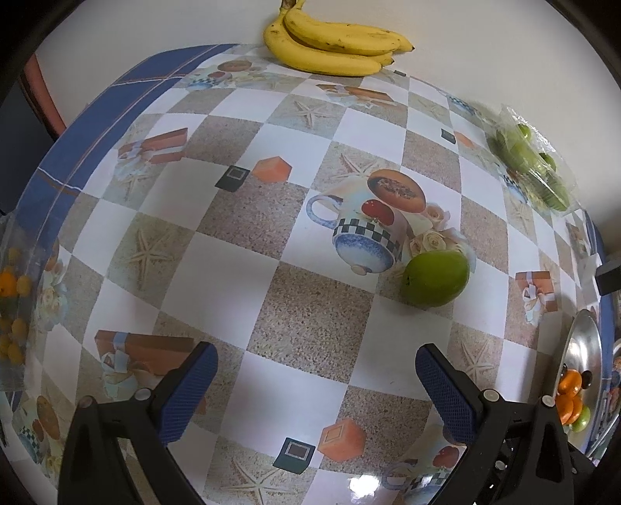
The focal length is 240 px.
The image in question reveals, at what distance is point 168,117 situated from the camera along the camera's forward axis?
0.18 m

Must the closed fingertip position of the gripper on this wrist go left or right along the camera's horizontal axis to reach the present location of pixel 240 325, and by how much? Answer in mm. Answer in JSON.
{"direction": "left", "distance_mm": 44}

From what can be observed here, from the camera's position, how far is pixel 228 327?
0.14 meters

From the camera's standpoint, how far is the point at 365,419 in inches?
5.00

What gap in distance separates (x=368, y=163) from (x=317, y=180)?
0.164ft

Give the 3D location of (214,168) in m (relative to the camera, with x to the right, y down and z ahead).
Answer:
(-0.081, -0.086, 0.168)

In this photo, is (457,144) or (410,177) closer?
(410,177)

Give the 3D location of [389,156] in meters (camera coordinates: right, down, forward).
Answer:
(0.067, -0.105, 0.189)

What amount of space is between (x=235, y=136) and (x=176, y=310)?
15.5 centimetres

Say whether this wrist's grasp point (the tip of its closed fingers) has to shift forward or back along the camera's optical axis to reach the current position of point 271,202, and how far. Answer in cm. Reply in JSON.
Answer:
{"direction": "forward", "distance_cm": 3.3}

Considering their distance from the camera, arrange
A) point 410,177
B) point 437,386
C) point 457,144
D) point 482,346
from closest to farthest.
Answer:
point 437,386 < point 482,346 < point 410,177 < point 457,144

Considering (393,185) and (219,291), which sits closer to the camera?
(219,291)

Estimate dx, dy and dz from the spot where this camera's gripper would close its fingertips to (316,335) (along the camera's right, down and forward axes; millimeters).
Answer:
(1, 2, 10)

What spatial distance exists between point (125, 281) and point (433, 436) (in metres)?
0.25

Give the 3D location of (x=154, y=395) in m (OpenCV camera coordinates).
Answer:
(-0.055, 0.042, 0.060)

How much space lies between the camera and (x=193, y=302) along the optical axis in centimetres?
13.8

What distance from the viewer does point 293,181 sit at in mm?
170

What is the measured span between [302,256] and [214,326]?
0.235 feet

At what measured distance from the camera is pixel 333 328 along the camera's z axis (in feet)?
0.47

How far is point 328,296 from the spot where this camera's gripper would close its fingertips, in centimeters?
2.9

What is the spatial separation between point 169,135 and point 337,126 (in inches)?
6.57

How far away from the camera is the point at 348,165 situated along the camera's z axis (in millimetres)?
181

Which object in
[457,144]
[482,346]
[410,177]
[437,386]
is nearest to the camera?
[437,386]

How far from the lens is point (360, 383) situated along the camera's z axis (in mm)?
134

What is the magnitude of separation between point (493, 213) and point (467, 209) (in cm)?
4.1

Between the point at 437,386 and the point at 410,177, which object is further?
the point at 410,177

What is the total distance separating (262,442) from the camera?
0.12m
